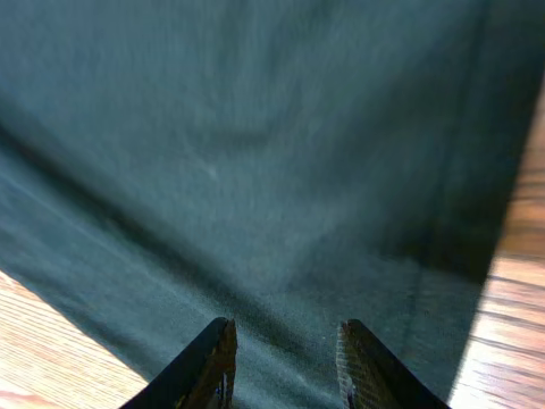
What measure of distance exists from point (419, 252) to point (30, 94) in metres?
0.184

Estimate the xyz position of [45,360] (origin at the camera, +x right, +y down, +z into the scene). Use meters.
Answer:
(-0.145, 0.100, 0.239)

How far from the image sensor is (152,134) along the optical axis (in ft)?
0.497

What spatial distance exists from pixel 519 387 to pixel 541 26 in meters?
0.104

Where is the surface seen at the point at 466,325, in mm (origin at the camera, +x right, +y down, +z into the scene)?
(61, 38, 113)

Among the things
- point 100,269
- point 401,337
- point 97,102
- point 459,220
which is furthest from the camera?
point 100,269

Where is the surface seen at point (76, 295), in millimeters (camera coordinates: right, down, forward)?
(-107, 50, 205)

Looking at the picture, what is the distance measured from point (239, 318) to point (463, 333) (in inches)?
3.46

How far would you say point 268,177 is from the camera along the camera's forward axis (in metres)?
0.134

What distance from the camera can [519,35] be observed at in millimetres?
88

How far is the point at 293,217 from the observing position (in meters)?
0.135

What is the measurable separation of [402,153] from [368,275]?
4.4 centimetres

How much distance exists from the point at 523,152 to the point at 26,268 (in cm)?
24.9

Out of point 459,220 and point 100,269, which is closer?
point 459,220

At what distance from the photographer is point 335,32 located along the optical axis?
0.359ft

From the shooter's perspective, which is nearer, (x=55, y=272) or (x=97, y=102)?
(x=97, y=102)

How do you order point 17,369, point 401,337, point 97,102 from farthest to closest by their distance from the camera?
point 17,369 > point 97,102 > point 401,337

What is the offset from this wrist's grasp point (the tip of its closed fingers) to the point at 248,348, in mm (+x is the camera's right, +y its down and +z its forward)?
(-14, 29, 68)

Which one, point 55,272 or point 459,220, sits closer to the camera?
point 459,220

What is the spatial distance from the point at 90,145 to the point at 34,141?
4.0cm

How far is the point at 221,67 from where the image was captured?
13.0 cm

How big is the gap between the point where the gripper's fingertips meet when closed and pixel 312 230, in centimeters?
4.7

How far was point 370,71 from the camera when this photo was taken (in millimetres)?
108

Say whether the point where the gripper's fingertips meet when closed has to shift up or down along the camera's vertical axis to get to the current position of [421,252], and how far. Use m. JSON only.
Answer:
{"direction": "up", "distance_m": 0.019}

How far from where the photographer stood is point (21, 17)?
161mm

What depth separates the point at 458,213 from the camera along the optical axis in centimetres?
10.5

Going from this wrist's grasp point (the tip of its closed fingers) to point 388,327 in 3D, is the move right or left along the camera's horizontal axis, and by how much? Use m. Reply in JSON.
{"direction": "right", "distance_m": 0.038}
